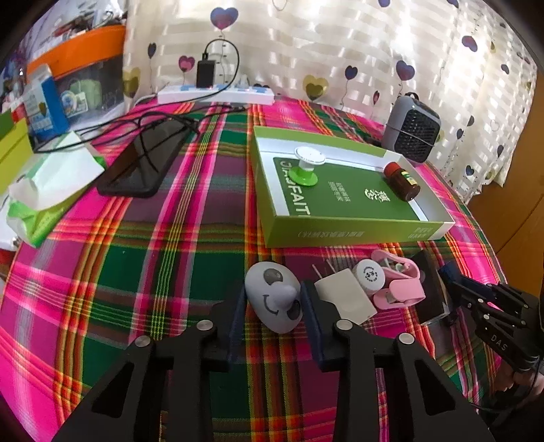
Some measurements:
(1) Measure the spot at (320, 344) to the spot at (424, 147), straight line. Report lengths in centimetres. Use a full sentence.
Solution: distance from the spot at (320, 344) to the spot at (424, 147) is roughly 42 centimetres
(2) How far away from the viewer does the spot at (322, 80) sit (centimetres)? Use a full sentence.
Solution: The range from the camera to the spot at (322, 80) is 43 centimetres.
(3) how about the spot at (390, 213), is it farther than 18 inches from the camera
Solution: No.
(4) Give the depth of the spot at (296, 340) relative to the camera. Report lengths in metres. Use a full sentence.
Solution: From the viewpoint of this photo, the spot at (296, 340) is 0.12 metres away.
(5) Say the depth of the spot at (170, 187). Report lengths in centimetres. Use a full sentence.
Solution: From the viewpoint of this photo, the spot at (170, 187) is 18 centimetres away.
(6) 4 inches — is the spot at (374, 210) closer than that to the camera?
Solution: No.
